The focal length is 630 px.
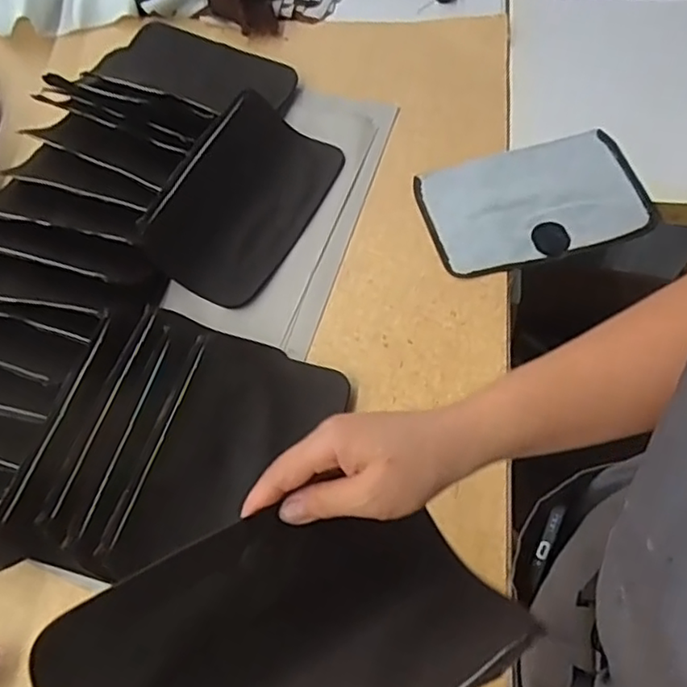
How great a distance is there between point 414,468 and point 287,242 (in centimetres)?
37.9

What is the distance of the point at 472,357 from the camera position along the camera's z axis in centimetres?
57.3

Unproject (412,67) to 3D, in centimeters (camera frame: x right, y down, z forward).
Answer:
(8.1, -32.4, 73.4)

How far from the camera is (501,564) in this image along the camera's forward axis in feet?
1.62

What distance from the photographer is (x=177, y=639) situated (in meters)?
0.29

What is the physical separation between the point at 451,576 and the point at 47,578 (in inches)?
13.89

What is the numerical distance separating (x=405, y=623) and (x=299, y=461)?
0.10m

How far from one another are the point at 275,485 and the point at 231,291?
0.32 metres

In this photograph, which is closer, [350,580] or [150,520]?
[350,580]

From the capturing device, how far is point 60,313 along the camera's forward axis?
1.859ft

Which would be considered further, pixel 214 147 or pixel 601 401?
pixel 214 147

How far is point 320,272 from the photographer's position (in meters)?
0.63

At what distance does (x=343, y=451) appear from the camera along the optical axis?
325mm

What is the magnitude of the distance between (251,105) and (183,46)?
0.18m

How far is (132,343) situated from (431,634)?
0.36 meters

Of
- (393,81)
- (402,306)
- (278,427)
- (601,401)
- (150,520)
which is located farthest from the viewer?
(393,81)

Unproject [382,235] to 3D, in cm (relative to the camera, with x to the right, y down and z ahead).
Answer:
(4.0, -11.2, 64.4)

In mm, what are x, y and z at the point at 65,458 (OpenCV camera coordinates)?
(-223, 92, 502)

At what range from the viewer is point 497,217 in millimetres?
635

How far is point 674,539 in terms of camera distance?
23.5cm

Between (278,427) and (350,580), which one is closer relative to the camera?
(350,580)

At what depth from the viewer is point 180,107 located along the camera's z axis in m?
0.66

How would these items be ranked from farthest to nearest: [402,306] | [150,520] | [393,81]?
1. [393,81]
2. [402,306]
3. [150,520]
